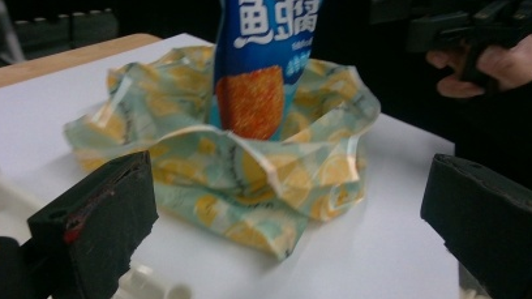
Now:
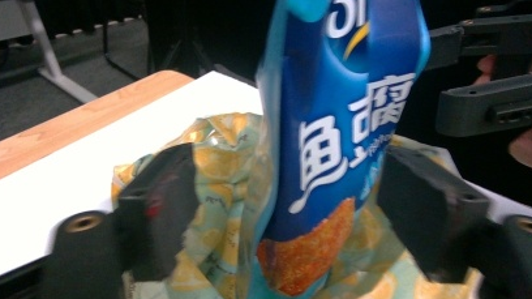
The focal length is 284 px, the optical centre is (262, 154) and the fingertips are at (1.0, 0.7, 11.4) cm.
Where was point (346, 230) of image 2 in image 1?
[279, 100]
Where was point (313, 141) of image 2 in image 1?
[249, 8]
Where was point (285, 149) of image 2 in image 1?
[230, 0]
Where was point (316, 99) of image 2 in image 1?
out of view
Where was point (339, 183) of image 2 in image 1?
[267, 47]
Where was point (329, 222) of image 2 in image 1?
[262, 76]
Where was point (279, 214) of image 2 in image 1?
[228, 49]
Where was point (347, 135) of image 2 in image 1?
[272, 14]
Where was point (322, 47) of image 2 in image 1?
out of view
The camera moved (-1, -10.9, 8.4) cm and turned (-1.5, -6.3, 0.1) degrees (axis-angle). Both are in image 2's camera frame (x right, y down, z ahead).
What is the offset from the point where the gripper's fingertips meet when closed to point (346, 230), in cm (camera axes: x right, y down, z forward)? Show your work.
Match in image 1: (279, 100)
Lens distortion: small
With the camera's turn undone = (279, 100) rotated by (1.5, 6.3, -0.1) degrees = (311, 91)
Parallax in y = 91 - 230 = -139 px
Pixels from centre = 91 - 154 = -63 px
Depth = (focal length × move down - pixels from centre × move ahead) / parallax = (284 × (-10.9) - (-63) × 8.4) / (-139) = (-3095.6 - (-529.2)) / (-139) = -2566.4 / (-139) = 18.5 cm
Right of the camera = (x - centre x) × depth / focal length = (346 - 262) × 18.5 / 284 = 5.5 cm
Down from the camera = (y - centre y) × depth / focal length = (230 - 154) × 18.5 / 284 = 5.0 cm
From the fingertips = (right, down, depth) - fingertips = (5.5, 5.0, 18.5) - (1.0, 0.7, 11.4) = (4.5, 4.3, 7.1) cm
Between the fingers? no
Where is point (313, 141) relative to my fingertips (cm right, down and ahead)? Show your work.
Match in image 1: (249, 8)
Lens distortion: small
With the camera's turn undone = (249, 8) rotated by (1.5, 6.3, -0.1) degrees = (280, -2)
Parallax in y = -2 - 141 = -143 px
Pixels from centre = -2 - 154 = -156 px
Depth = (focal length × move down - pixels from centre × move ahead) / parallax = (284 × (-10.9) - (-156) × 8.4) / (-143) = (-3095.6 - (-1310.4)) / (-143) = -1785.2 / (-143) = 12.5 cm
Right of the camera = (x - centre x) × depth / focal length = (313 - 262) × 12.5 / 284 = 2.2 cm
Down from the camera = (y - centre y) × depth / focal length = (141 - 154) × 12.5 / 284 = -0.6 cm
From the fingertips = (right, down, depth) - fingertips = (2.2, -0.6, 12.5) - (1.0, 0.7, 11.4) = (1.2, -1.3, 1.1) cm
Between the fingers? maybe
